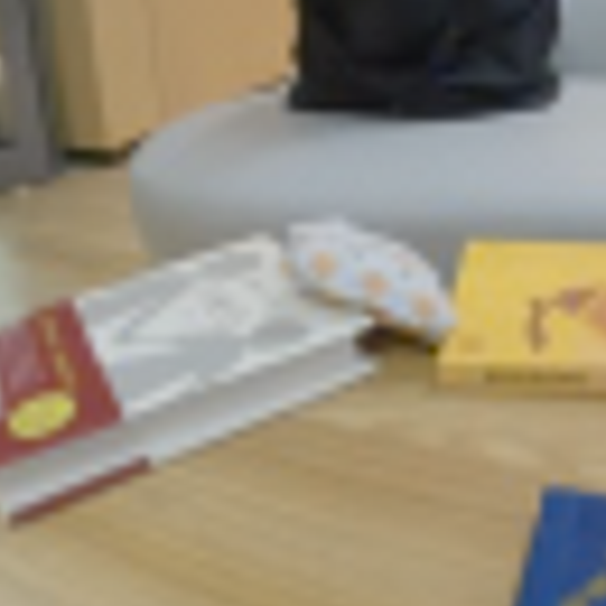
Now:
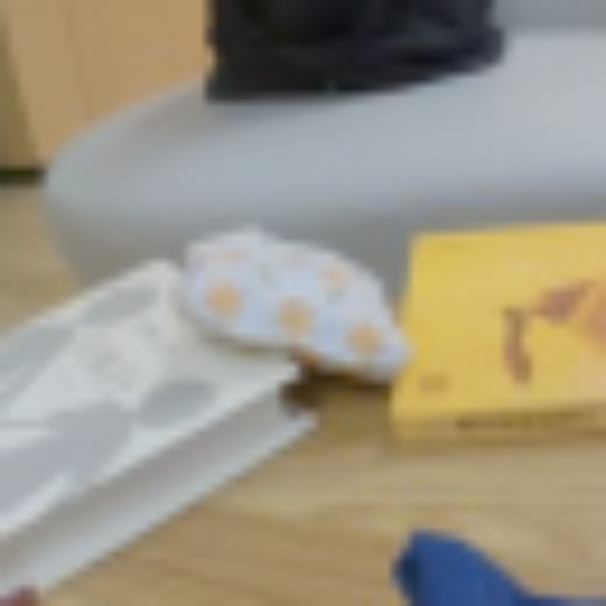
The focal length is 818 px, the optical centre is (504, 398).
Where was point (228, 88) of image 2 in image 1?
[308, 100]
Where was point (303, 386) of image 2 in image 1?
[372, 336]
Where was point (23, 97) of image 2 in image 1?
[99, 83]
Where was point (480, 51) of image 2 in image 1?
[536, 91]
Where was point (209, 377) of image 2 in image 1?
[304, 320]
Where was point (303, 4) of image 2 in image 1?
[383, 34]
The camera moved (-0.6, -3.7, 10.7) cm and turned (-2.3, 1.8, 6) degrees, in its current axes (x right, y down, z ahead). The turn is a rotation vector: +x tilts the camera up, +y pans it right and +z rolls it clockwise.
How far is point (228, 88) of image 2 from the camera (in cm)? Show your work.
In image 1: (308, 100)
Lens distortion: too large to triangulate
Estimated depth ≈ 92.8 cm
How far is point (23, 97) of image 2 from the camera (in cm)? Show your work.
In image 1: (99, 83)
Lens distortion: too large to triangulate
Estimated depth ≈ 182.4 cm
